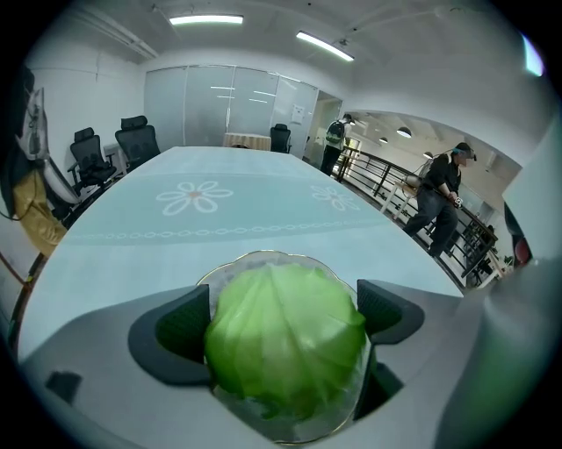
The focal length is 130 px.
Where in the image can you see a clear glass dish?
[255,256]

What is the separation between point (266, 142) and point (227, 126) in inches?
47.23

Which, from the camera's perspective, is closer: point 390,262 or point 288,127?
point 390,262

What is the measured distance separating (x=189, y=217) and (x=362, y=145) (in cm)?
484.8

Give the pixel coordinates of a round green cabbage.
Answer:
(285,338)

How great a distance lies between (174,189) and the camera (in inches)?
9.93

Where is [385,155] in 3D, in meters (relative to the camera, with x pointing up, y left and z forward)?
(1.872, -2.909, 2.919)

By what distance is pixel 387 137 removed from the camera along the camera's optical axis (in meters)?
2.735

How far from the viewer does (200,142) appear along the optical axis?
2582 mm

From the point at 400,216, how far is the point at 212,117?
4.719m

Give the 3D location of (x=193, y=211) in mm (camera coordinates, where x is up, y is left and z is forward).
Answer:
(19, 156, 208)

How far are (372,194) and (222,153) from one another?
354.0cm

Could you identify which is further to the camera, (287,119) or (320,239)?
(287,119)

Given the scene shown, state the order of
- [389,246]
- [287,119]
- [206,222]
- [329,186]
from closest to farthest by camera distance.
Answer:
1. [206,222]
2. [389,246]
3. [329,186]
4. [287,119]

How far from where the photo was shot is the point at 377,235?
25.9 cm

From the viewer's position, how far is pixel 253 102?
2.455 m

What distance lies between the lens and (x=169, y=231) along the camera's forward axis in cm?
16.2

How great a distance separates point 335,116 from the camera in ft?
11.144

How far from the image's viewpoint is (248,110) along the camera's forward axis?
2554 millimetres
